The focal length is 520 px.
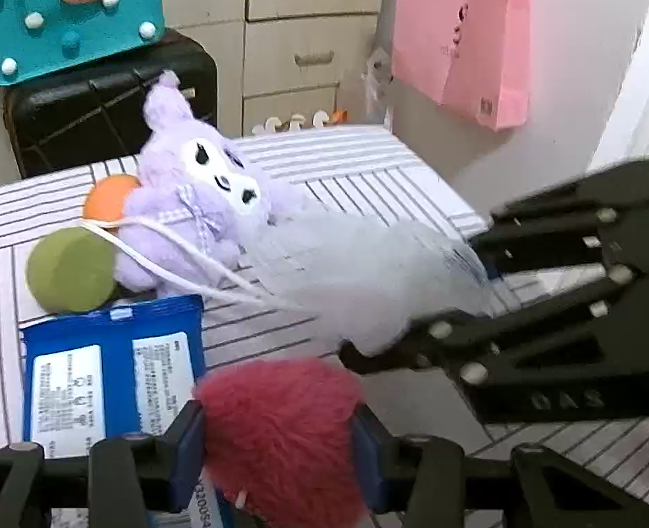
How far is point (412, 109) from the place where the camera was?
3.477 ft

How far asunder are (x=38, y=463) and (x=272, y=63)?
1083 millimetres

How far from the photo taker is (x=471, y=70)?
31.83 inches

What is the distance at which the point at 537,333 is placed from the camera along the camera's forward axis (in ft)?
0.462

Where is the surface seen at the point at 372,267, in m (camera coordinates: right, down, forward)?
(0.018, 0.001, 0.187)

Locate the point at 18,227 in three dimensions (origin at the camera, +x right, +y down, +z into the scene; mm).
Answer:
(-171, -23, 254)

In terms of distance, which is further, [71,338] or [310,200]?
[310,200]

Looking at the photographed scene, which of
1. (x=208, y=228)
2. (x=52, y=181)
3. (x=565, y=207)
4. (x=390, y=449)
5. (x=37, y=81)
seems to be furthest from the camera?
(x=37, y=81)

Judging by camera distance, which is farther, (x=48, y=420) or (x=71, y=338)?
(x=71, y=338)

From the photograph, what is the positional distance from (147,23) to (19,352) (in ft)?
2.179

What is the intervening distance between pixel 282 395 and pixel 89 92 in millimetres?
686

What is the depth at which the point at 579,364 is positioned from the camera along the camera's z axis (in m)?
0.126

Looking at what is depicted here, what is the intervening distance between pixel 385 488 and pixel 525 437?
0.428 feet

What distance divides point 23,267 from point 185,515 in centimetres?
16.4

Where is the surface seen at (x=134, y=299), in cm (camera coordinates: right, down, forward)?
(-8.5, 1.5, 21.9)

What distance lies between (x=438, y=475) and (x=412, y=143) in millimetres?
1072

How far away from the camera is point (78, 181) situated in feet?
0.950

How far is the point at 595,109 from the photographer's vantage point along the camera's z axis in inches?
26.87

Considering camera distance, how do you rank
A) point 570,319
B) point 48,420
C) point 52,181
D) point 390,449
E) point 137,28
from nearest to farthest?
point 390,449, point 570,319, point 48,420, point 52,181, point 137,28

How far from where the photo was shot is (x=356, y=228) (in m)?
0.201

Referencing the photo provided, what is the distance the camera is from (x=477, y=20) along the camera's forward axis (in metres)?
0.767

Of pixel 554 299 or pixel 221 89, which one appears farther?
pixel 221 89

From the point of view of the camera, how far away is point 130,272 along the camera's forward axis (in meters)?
0.207
